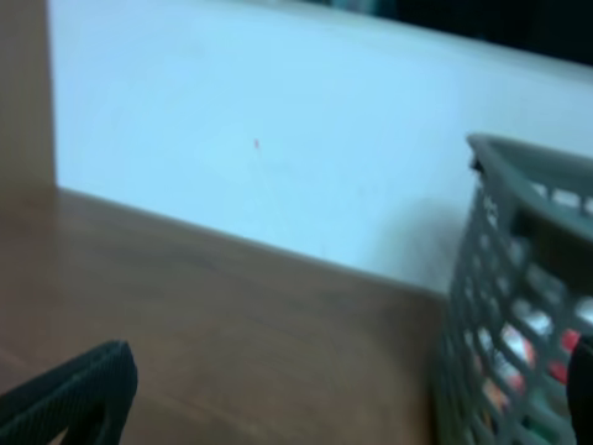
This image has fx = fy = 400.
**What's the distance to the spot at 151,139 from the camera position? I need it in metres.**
0.691 metres from the camera.

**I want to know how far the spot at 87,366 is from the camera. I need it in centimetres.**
Somewhere near 8.2 centimetres.

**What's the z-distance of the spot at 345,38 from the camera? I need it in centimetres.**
Somewhere near 56.1 centimetres.

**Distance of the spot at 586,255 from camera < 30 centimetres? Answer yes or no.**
Yes.

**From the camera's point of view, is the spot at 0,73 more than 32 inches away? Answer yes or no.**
No.

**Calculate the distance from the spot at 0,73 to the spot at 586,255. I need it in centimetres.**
They're about 76.8 centimetres apart.

